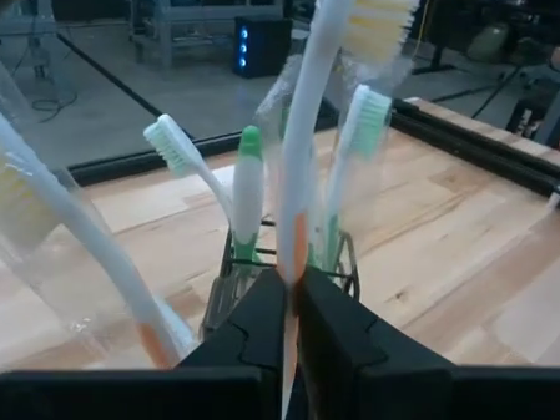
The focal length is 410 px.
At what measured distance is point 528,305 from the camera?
1.211 ft

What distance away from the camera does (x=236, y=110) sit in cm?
299.1

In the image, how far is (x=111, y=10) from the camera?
14.156ft

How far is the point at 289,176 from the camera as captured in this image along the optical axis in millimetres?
99

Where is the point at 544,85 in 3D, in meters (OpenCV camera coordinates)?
(2.528, -1.197, 4.016)

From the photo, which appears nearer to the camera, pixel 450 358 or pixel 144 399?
pixel 144 399

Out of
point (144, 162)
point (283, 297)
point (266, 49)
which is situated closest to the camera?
point (283, 297)

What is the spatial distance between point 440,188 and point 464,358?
273 millimetres

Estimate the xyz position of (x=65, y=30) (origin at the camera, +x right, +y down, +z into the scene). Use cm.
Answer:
(-228.1, -190.9, 413.2)

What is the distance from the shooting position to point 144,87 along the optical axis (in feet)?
10.331

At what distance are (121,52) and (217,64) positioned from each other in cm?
95.4

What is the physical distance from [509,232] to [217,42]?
398.3cm

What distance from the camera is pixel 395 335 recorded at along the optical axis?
0.227 ft

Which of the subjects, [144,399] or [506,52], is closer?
[144,399]

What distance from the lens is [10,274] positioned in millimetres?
319

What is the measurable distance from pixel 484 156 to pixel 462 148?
0.034m

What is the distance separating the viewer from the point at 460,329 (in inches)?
13.21

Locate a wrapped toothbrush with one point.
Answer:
[16,196]
